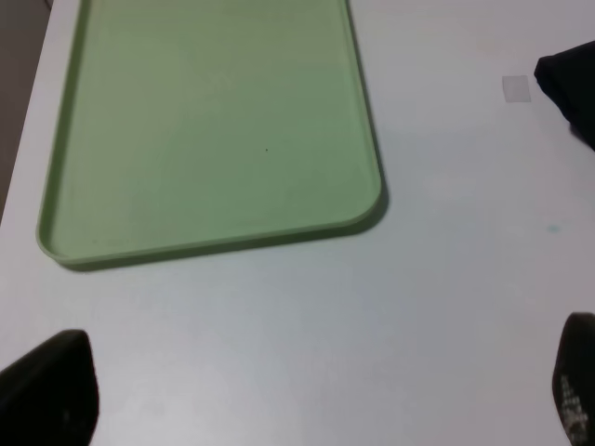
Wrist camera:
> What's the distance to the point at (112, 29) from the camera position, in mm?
567
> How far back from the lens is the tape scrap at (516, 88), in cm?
46.7
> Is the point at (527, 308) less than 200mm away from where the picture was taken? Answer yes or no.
no
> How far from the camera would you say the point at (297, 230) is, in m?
0.412
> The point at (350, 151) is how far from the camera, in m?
0.452
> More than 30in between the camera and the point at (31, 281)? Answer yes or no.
no
